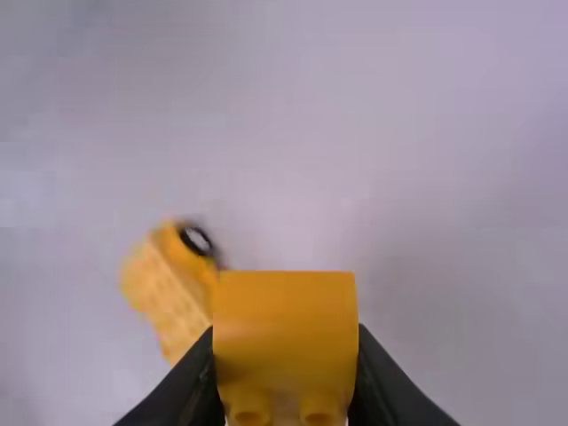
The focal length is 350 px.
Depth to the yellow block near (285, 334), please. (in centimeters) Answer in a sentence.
In camera coordinates, the yellow block near (285, 334) has a depth of 7.4 cm.

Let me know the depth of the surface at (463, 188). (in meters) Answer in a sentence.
The camera sees the surface at (463, 188) at a depth of 0.189 m.

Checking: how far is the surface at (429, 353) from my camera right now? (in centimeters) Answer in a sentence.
Along the camera's viewing axis, the surface at (429, 353) is 19.1 cm out.

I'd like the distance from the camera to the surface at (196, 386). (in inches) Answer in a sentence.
Looking through the camera, the surface at (196, 386) is about 2.5 in away.

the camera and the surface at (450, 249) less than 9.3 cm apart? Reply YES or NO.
NO

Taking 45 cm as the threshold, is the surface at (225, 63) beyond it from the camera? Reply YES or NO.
NO

